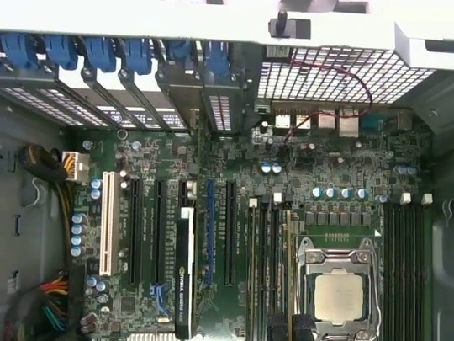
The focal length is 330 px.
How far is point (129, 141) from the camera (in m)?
0.29
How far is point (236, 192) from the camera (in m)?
0.30
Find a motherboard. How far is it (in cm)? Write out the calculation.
Position in the image: (294, 233)
Opposite edges: (81, 265), (423, 240)
Apparent size = √((423 − 81)² + (265 − 240)²) = 343 px
Actual size ≈ 30.3 cm
Depth = focal length × actual size ÷ apparent size = 330 × 30.3 ÷ 343 = 29.2 cm
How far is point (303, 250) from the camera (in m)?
0.30
